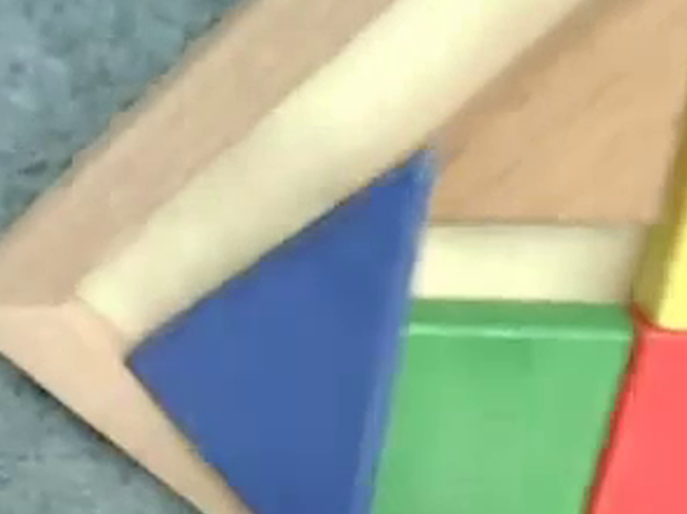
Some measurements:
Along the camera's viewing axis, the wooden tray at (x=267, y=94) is 4.6 in out.
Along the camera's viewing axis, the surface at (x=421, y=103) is 4.9 in out.
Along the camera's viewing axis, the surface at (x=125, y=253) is 5.2 in out.
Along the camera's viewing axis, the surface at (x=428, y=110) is 5.0 in out.
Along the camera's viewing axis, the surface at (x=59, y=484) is 5.9 in out.
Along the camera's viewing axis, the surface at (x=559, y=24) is 4.8 in out.
